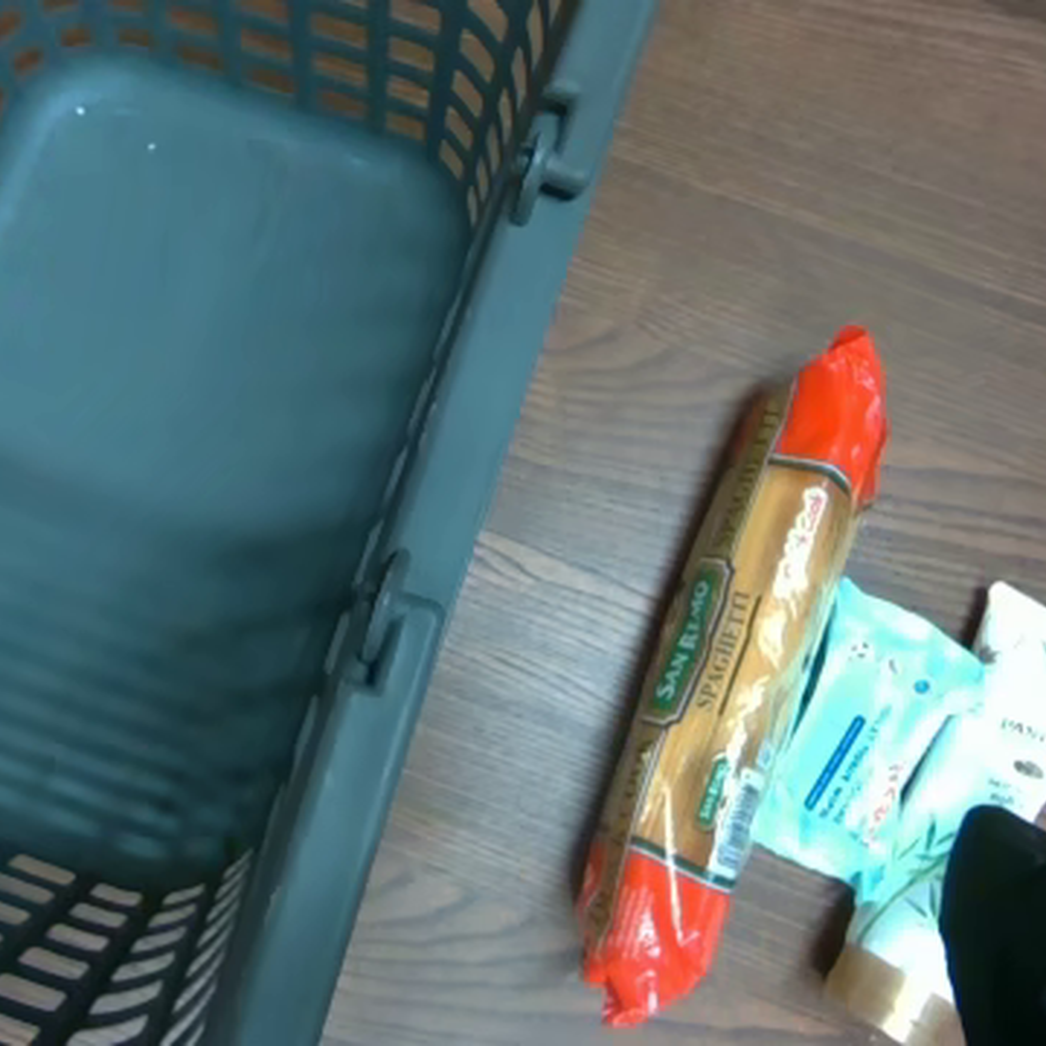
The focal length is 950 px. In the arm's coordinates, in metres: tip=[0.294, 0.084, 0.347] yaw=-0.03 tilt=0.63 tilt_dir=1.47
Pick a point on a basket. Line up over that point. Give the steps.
Basket: at (30, 300)
Spot straight below the gripper: (389, 731)
Gap right in the picture ≈ -0.171 m
Gap up in the picture ≈ 0.197 m
Picture right, in the arm's axes = (cos(yaw), sin(yaw)) = (cos(-0.03), sin(-0.03)) = (1.000, -0.030)
Picture up, in the arm's axes = (-sin(yaw), cos(yaw)) = (0.030, 1.000)
Move = gap right * picture right + gap up * picture up = -0.171 * (1.000, -0.030) + 0.197 * (0.030, 1.000) = (-0.165, 0.202) m
New position = tip + move = (0.294, 0.084) + (-0.165, 0.202) = (0.129, 0.286) m
Distance to move = sqrt((-0.165)^2 + 0.202^2) = 0.261 m
Lined up before the move (within 0.02 m)? 0.261 >= 0.02, so no
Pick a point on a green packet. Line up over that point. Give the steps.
Green packet: at (896, 678)
Spot straight below the gripper: (389, 731)
Gap right in the picture ≈ 0.228 m
Gap up in the picture ≈ 0.024 m
Picture right, in the arm's axes = (cos(yaw), sin(yaw)) = (cos(-0.03), sin(-0.03)) = (1.000, -0.030)
Picture up, in the arm's axes = (-sin(yaw), cos(yaw)) = (0.030, 1.000)
Move = gap right * picture right + gap up * picture up = 0.228 * (1.000, -0.030) + 0.024 * (0.030, 1.000) = (0.229, 0.017) m
New position = tip + move = (0.294, 0.084) + (0.229, 0.017) = (0.523, 0.101) m
Distance to move = sqrt(0.229^2 + 0.017^2) = 0.230 m
Lined up before the move (within 0.02 m)? 0.230 >= 0.02, so no
